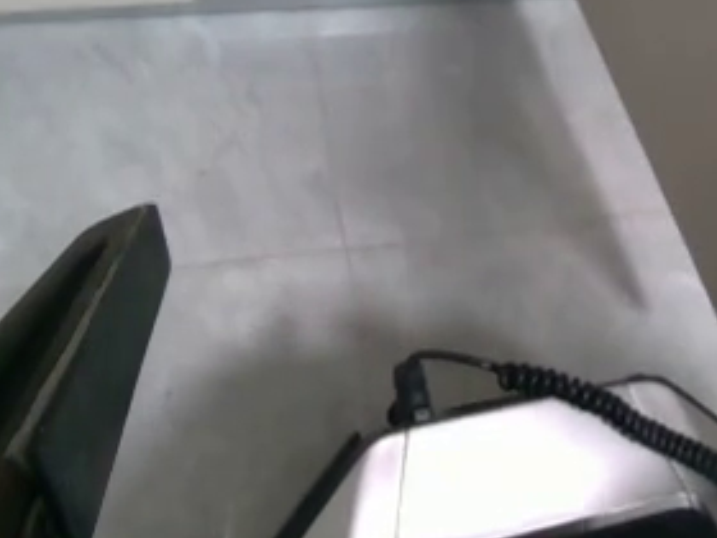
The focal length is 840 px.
> Is pixel x=605, y=83 nearer the camera than pixel x=475, y=436 is? Yes or no?
no
> Please report the distance between the lens and pixel x=533, y=511. Tell me briefly.
About 56.7 cm.
> Which is farther from the spot the photo was taken from, pixel x=679, y=482 or pixel x=554, y=244? Tell me briefly.
Pixel x=554, y=244, by depth.
> Find the real distance, not the image one, between pixel x=313, y=449 and pixel x=679, y=482. Tell me briefly.
Around 32.8 cm.
